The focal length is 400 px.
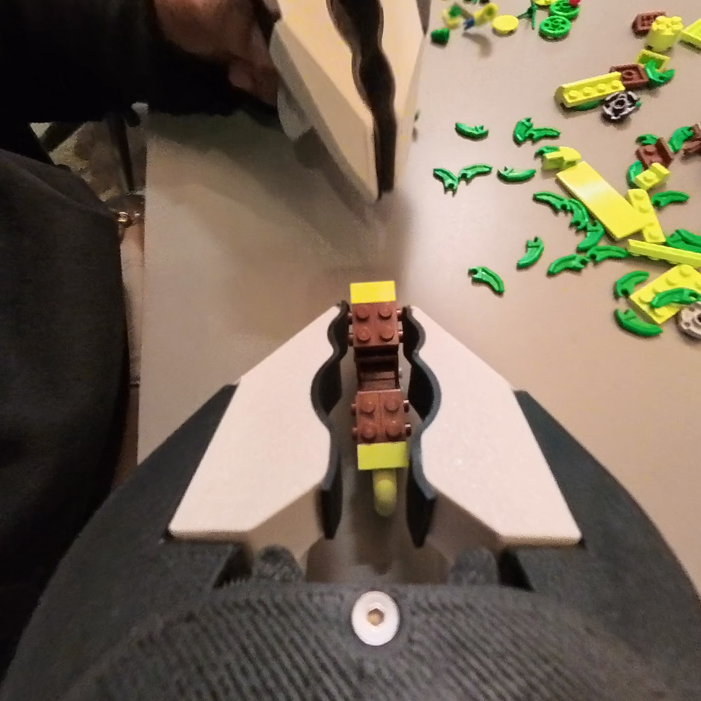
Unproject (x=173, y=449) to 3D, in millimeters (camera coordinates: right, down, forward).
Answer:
(-34, 19, 81)

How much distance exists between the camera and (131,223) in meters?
0.26

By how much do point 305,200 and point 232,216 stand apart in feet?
0.13

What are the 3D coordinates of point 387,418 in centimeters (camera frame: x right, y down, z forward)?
(1.2, 2.2, 12.8)

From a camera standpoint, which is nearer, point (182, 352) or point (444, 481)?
point (444, 481)

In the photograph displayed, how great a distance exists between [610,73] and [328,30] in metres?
0.17

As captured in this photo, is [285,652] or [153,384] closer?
[285,652]

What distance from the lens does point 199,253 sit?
21.3 centimetres

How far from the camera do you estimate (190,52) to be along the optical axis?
0.771ft

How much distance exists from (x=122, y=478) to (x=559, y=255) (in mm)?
223

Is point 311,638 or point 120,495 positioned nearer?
point 311,638

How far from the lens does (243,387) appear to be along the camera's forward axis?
96 mm

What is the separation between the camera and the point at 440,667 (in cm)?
4.6

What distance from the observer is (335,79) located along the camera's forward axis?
0.14m

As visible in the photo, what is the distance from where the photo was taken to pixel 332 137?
5.63 inches

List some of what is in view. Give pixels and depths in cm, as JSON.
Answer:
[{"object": "grey tabletop", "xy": [692, 462], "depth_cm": 13.8}]

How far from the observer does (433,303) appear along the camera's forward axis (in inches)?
7.12

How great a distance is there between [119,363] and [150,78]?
0.20m
